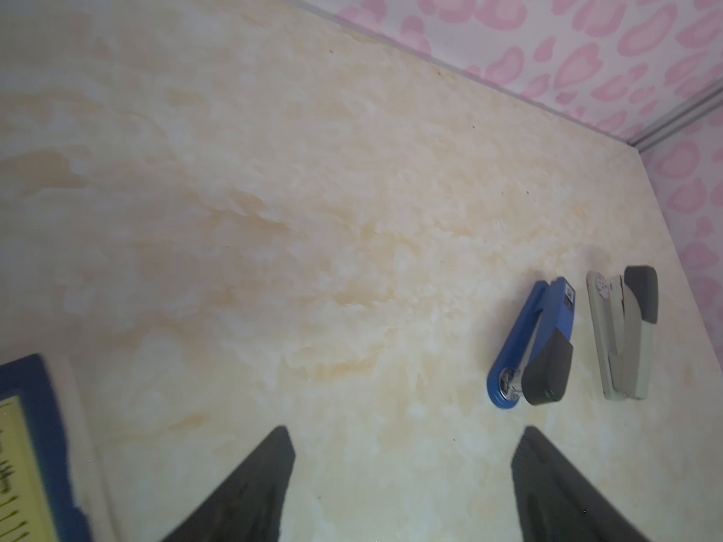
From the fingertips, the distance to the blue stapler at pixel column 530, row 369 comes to 20 centimetres.
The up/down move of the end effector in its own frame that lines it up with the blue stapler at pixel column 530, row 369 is 10 centimetres down.
